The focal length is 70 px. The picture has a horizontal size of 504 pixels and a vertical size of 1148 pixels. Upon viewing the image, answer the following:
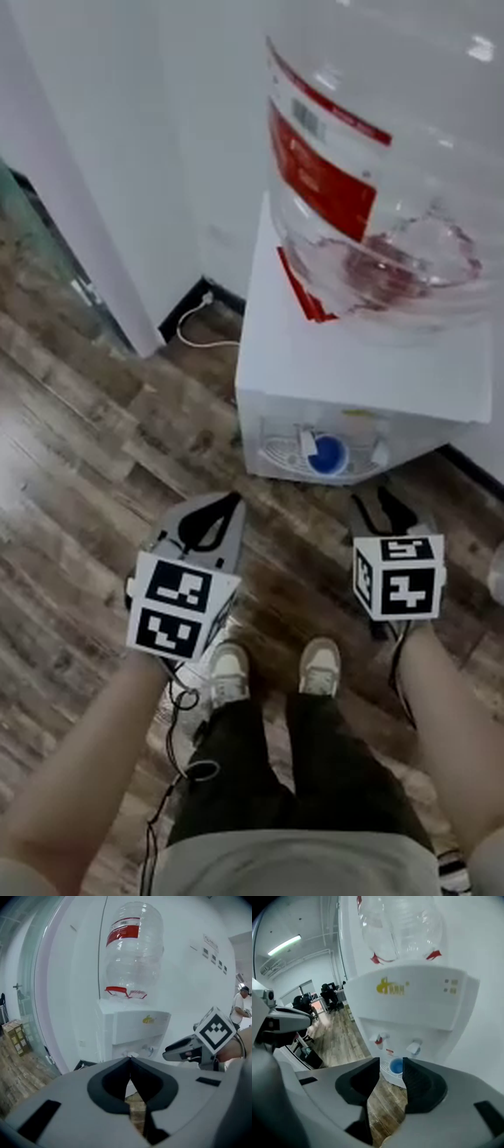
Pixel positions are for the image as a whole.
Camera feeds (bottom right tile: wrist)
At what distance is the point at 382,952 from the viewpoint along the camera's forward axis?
0.165 meters

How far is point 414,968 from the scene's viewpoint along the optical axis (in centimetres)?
8.4

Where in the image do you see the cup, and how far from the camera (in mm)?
[396, 1066], 293 mm

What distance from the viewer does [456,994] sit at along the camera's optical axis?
0.066 m

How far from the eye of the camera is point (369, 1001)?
0.164 metres

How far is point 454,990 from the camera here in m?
0.066

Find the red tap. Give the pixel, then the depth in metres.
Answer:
(380,1040), 0.216 metres

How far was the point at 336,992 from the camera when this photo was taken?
9.760 feet

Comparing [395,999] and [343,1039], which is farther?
[343,1039]

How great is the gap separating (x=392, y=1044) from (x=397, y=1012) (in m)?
0.154

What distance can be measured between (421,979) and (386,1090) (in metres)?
0.837

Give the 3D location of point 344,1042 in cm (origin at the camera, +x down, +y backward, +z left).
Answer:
(35.7, -127.7, 60.2)

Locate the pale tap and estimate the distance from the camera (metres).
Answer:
[414,1046], 0.158 metres

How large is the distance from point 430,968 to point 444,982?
0.027 meters

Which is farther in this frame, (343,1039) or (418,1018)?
(343,1039)

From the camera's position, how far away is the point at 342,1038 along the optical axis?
138.4 cm

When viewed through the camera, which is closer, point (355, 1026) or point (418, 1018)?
point (418, 1018)

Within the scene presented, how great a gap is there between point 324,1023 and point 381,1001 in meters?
2.647

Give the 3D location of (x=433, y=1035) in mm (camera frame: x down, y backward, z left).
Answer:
(30, -131, -117)

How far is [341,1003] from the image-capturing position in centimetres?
338.4
